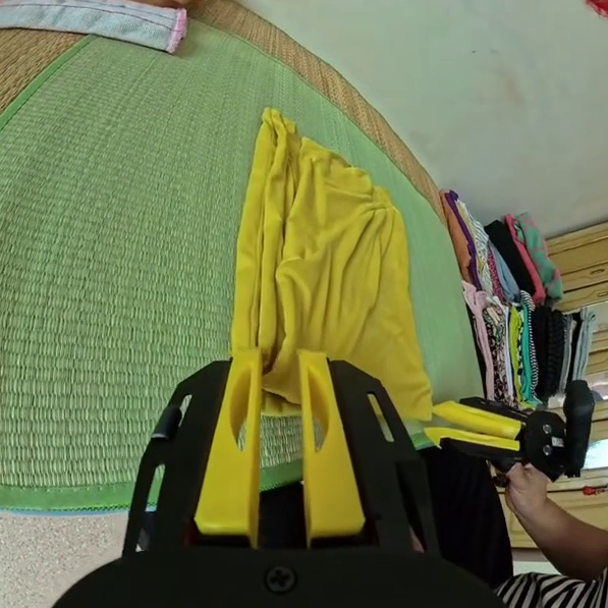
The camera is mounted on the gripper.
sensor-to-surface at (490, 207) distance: 135 cm.
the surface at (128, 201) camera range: 21 cm.
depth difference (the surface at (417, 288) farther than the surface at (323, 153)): 15 cm.
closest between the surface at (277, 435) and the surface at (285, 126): The surface at (277, 435).
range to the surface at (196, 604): 3 cm.
